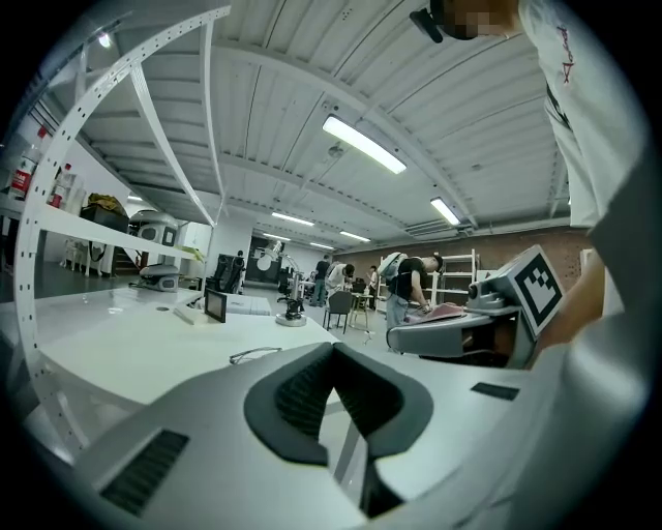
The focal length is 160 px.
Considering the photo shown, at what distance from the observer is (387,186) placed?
9.176 ft

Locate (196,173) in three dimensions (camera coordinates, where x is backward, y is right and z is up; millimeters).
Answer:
(-1181, -1356, 912)

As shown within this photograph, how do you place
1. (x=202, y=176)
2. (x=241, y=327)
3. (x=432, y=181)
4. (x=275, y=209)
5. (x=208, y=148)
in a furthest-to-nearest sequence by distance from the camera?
(x=275, y=209) > (x=432, y=181) > (x=202, y=176) > (x=208, y=148) > (x=241, y=327)

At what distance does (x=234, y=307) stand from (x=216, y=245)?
14.163 ft

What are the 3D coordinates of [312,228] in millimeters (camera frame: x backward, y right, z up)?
(-4758, -489, 1059)

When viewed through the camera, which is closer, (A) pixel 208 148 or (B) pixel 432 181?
(A) pixel 208 148

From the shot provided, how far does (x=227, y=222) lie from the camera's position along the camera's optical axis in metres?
4.43

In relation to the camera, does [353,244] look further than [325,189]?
Yes

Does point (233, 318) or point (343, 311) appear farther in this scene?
point (343, 311)

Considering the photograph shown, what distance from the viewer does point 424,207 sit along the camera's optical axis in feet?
10.64

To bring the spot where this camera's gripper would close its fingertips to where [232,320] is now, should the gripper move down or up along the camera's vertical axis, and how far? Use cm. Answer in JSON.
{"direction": "down", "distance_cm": 18.8}

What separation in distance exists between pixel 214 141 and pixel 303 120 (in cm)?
151.0

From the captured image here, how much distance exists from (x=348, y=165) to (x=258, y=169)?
1.59 m

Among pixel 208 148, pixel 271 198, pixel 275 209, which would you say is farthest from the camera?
pixel 275 209

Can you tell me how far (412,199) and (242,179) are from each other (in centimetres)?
376.4

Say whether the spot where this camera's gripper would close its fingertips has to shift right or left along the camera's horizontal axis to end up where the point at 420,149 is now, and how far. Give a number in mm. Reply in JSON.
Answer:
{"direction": "right", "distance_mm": 1185}

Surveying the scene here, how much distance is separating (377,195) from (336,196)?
2.885ft

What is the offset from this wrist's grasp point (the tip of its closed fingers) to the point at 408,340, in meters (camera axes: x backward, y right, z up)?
(-0.013, 0.063, -0.016)

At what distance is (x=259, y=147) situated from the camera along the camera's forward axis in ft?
6.82

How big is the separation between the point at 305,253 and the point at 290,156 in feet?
10.53

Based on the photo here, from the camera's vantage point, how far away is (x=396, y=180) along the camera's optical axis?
256.1 centimetres

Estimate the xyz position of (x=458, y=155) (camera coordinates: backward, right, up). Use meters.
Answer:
(-1.604, 1.881, 1.545)

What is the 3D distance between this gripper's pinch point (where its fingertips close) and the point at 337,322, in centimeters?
322.0

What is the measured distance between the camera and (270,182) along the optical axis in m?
3.11

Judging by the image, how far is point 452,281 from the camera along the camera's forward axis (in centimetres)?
366.7

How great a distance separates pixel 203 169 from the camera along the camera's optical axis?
1131 millimetres

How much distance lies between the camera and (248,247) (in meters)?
4.78
